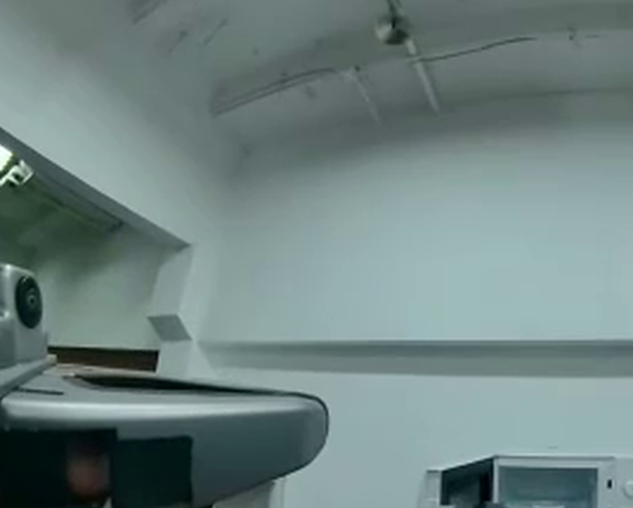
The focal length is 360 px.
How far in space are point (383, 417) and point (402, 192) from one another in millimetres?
1202

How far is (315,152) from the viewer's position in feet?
8.472

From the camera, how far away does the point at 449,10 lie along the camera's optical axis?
176.3 cm

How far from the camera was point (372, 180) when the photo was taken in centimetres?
215.4

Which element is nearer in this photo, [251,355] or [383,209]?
[383,209]

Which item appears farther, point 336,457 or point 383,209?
point 383,209

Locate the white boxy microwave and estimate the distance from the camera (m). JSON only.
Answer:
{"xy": [558, 487], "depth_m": 0.621}

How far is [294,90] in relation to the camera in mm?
2443

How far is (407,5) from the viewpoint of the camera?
183.9cm

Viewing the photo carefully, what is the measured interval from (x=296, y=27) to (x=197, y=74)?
87.4 cm

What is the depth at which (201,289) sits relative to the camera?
257.1cm

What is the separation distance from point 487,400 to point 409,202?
112.0cm

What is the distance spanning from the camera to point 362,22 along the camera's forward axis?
2.022 metres

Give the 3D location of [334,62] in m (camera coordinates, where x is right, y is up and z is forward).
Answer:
(0.039, 1.142, 2.178)

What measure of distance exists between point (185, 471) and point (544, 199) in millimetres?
1786

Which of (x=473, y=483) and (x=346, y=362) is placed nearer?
(x=473, y=483)

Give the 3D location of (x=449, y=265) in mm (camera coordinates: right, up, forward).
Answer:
(610, -42, 1611)

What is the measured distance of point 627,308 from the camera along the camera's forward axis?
1.039 m
